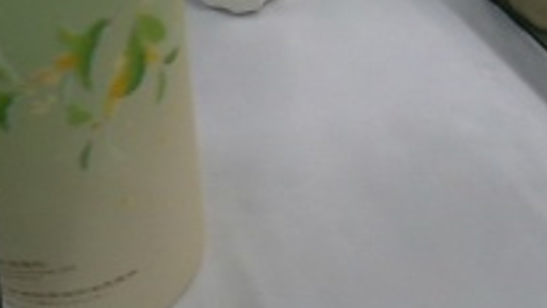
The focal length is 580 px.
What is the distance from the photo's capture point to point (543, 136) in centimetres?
24.9

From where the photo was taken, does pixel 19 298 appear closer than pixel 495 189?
Yes

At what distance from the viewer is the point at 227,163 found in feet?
0.771

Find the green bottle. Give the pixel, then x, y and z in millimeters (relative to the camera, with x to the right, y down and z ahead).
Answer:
(1,49), at (-43, -17, 88)

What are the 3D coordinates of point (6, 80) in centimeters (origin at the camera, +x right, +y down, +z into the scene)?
(-4.4, -1.2, 9.3)

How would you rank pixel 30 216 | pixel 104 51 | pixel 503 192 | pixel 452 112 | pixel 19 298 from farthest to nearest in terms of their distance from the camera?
pixel 452 112 → pixel 503 192 → pixel 19 298 → pixel 30 216 → pixel 104 51

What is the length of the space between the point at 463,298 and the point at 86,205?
13.7 cm

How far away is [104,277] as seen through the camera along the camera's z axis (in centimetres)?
15.3

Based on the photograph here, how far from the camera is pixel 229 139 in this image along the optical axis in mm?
243

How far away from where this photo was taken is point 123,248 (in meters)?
0.148

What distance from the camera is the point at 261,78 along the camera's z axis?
0.264m

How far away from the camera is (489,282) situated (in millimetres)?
208

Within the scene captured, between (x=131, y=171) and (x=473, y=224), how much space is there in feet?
0.470

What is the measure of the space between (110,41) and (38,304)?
0.309ft

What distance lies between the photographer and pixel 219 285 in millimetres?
203

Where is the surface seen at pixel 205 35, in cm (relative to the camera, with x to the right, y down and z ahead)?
(-3.3, -5.7, 28.1)

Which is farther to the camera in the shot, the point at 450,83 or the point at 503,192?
the point at 450,83

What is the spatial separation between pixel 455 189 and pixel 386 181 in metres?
0.027
